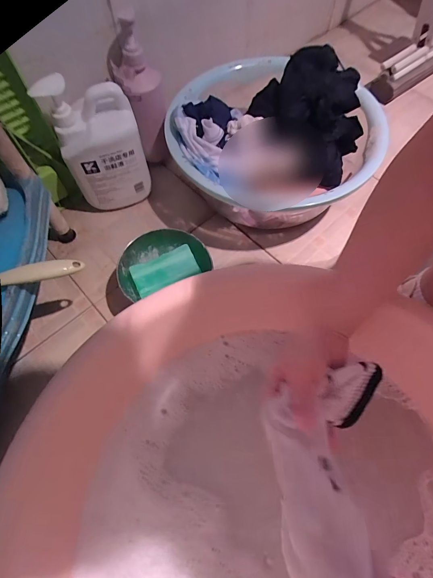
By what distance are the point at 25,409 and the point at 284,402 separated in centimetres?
38.8

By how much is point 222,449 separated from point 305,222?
42.8 centimetres

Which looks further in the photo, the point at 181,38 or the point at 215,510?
the point at 181,38

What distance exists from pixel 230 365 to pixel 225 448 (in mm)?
105

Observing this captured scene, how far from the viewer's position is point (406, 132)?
79.1 cm

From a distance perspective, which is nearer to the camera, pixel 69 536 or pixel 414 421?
pixel 69 536

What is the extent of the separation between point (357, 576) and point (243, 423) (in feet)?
0.647

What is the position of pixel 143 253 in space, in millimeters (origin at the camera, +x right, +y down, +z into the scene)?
(-127, -62, 549)

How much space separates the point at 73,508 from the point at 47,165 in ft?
1.779

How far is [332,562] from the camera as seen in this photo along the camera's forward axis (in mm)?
212

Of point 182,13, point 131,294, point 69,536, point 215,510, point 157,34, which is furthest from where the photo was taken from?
point 157,34

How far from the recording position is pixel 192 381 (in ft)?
1.430

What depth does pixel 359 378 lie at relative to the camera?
0.321 metres

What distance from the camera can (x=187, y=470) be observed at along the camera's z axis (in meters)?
0.385

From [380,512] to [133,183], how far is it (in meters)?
0.627

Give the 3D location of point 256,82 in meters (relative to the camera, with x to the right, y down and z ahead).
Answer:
(0.090, -0.460, 0.709)

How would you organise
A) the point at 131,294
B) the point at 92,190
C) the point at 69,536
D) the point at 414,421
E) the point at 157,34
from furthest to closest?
the point at 157,34, the point at 92,190, the point at 131,294, the point at 414,421, the point at 69,536

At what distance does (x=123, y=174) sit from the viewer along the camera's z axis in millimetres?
576

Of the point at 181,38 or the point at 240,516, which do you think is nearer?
the point at 240,516

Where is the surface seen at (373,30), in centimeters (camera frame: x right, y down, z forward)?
(43.3, -71.4, 87.7)

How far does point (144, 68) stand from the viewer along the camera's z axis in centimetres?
53.1

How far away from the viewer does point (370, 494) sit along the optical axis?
15.13 inches

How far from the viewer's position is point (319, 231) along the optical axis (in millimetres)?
623
